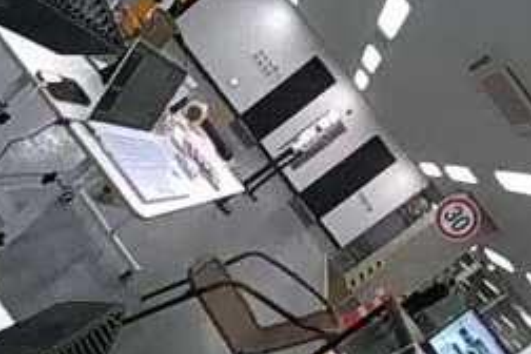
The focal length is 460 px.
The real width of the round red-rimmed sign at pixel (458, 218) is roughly 453 mm.
